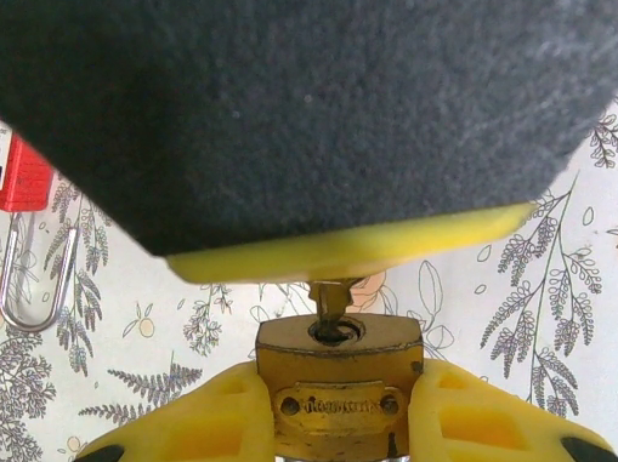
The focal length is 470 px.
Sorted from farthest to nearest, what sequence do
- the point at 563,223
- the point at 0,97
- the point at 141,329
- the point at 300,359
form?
the point at 141,329, the point at 563,223, the point at 300,359, the point at 0,97

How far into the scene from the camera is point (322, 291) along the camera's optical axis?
3.35 inches

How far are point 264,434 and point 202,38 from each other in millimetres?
59

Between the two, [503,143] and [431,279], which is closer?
[503,143]

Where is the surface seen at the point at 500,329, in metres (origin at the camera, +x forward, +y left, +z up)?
(0.169, -0.070, -0.036)

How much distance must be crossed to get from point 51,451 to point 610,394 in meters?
0.250

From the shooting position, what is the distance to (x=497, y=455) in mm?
59

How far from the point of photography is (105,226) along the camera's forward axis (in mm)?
221

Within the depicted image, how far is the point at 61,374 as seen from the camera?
234 millimetres

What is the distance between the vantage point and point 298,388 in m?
0.081

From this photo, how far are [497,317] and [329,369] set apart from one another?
110mm

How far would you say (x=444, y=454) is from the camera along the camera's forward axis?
0.061 meters

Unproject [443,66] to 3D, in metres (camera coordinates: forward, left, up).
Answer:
(0.031, -0.009, 0.011)

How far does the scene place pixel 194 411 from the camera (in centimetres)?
7.5

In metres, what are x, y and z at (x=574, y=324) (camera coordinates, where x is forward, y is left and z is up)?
(0.161, -0.093, -0.033)

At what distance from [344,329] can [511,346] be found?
108 millimetres

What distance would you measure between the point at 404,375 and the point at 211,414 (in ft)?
0.107

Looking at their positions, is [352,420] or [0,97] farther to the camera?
[352,420]

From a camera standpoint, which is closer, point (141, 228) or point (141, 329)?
point (141, 228)

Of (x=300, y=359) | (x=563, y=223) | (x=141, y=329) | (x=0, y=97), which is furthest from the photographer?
(x=141, y=329)

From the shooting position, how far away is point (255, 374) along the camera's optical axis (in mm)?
88

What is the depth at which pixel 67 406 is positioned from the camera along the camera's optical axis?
0.768 feet
